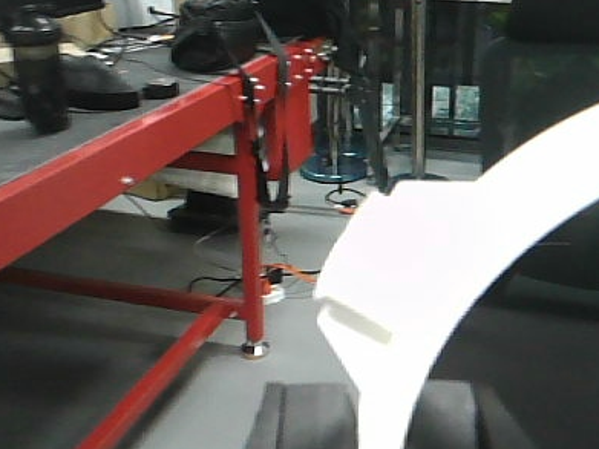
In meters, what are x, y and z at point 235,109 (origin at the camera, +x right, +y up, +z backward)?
(-0.142, 0.256, -1.716)

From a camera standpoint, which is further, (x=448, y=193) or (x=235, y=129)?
(x=235, y=129)

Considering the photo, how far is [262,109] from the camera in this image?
189.7cm

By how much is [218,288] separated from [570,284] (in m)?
1.277

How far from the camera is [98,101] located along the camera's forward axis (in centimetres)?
139.3

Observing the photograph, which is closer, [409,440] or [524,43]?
[409,440]

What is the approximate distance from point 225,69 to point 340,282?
5.614 feet

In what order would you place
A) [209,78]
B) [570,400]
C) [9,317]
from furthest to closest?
[9,317], [209,78], [570,400]

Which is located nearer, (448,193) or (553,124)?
(448,193)

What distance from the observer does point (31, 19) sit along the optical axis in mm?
1236

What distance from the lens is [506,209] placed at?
0.097 metres

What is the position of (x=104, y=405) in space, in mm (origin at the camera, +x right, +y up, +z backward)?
(-491, -462, -1994)

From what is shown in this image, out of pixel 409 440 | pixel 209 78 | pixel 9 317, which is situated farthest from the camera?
pixel 9 317

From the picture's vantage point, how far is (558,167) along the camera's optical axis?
0.324 ft

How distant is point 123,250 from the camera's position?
2.839 m

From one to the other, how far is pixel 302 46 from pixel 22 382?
3.967 ft

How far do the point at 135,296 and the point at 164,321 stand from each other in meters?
0.135

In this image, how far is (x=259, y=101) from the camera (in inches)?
72.11

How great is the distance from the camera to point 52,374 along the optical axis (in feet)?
6.933

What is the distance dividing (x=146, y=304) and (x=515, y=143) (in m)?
1.389

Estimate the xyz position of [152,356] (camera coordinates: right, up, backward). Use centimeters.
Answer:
(-41.1, -37.2, -218.8)

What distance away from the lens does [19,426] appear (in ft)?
6.253

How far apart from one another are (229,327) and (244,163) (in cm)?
60.4
